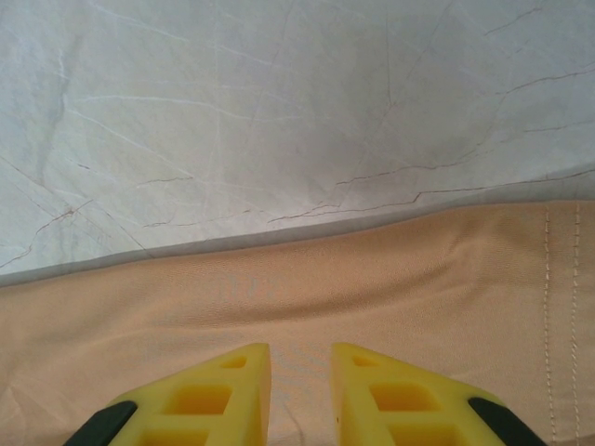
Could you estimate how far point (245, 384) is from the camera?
69 mm
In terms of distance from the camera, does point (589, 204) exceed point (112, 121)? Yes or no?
No
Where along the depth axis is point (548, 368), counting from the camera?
123 mm
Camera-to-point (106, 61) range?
122 mm
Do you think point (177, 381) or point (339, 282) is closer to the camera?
Point (177, 381)
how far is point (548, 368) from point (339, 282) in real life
76 mm
